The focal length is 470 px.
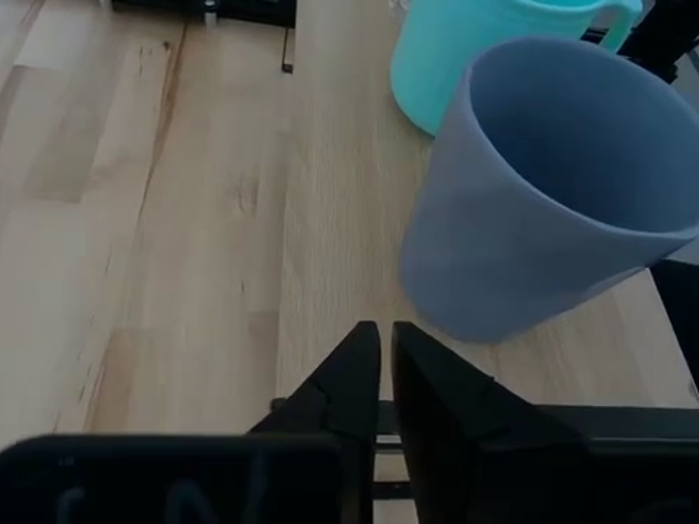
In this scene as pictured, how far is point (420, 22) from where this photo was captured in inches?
9.19

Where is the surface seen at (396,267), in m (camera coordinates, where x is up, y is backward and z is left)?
(-0.003, -0.232, -0.023)

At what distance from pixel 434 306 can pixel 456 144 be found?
0.080 m

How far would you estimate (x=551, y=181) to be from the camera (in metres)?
0.195

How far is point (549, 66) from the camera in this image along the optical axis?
0.549ft

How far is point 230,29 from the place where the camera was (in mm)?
528

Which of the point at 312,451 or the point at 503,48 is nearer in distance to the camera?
the point at 312,451

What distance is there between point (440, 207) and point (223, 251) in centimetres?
25.0

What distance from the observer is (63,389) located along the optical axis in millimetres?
303

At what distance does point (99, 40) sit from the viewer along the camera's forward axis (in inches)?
18.70

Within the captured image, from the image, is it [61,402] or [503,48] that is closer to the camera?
[503,48]

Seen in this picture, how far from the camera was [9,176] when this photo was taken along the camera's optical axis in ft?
1.223

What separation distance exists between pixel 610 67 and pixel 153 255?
1.055 ft

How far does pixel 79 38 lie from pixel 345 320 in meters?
0.451

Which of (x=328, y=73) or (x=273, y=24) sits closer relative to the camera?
(x=328, y=73)

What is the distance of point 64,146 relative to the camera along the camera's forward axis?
40.0 centimetres

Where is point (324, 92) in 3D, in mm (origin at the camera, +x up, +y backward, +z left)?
(102, -285, 15)

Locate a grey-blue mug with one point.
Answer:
(561, 191)
